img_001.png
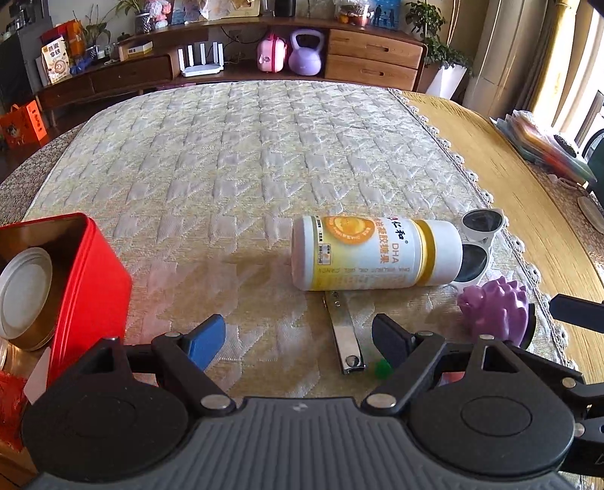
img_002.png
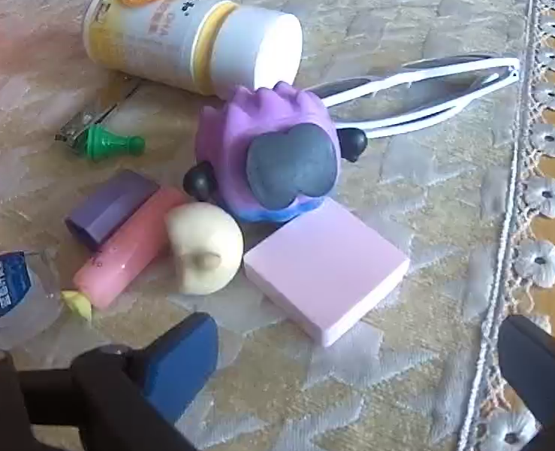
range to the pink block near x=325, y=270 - 18.5 cm.
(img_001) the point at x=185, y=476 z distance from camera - 3.5 cm.
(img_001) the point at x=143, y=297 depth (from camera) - 16.8 cm.
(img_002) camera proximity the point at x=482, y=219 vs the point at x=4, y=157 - The point at x=482, y=219.
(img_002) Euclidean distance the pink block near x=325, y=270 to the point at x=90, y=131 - 12.0 cm.
